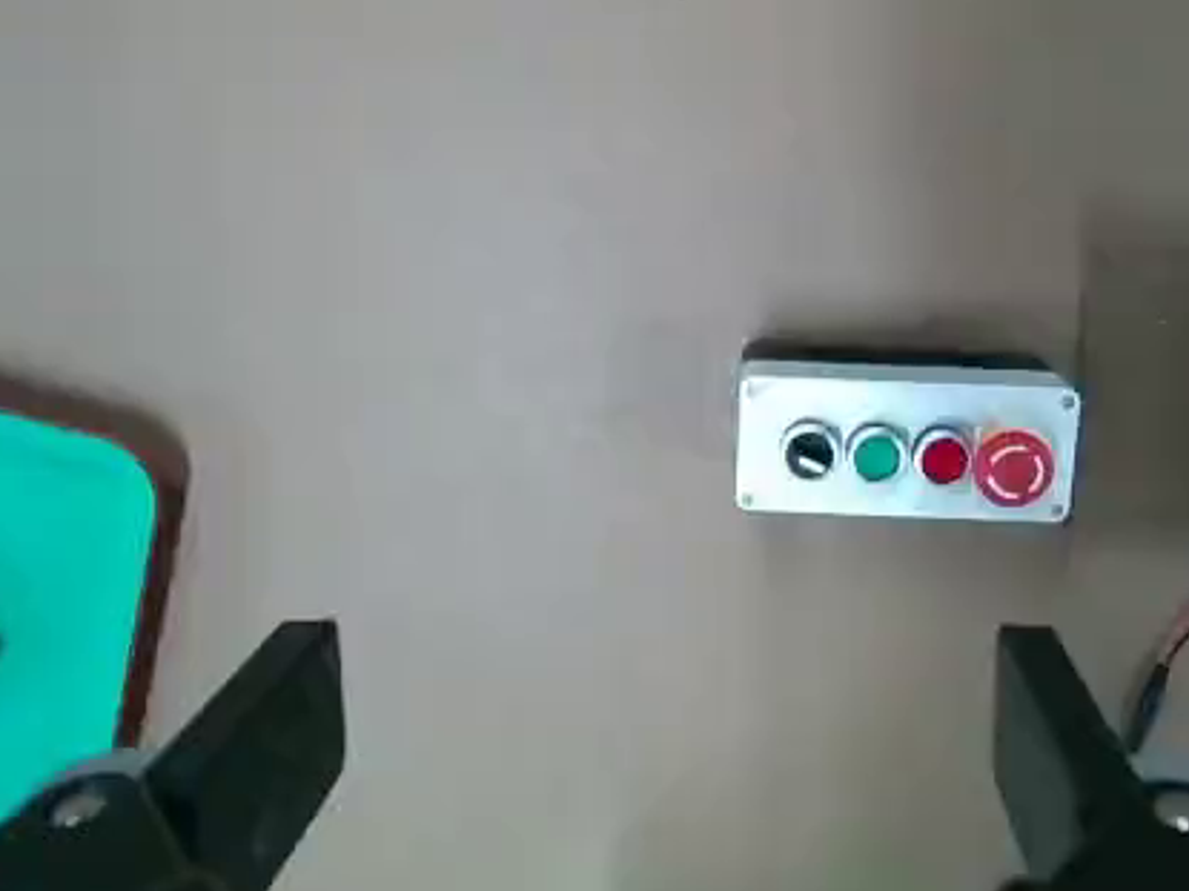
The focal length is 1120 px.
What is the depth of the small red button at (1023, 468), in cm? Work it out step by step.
Actual span: about 3.8 cm
Endpoints: (975, 468), (1052, 468)
Apparent span = 1052 - 975 = 77 px
Depth = focal length * actual span / apparent span = 1120 * 3.8 / 77 = 55.3 cm
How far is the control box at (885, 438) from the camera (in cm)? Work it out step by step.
Actual span: about 16.9 cm
Endpoints: (736, 435), (1074, 442)
Apparent span = sqrt((1074 - 736)^2 + (442 - 435)^2) = 338 px
Depth = focal length * actual span / apparent span = 1120 * 16.9 / 338 = 56.0 cm
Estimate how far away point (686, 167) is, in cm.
60.0
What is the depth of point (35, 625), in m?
0.646
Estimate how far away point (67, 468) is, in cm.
62.7
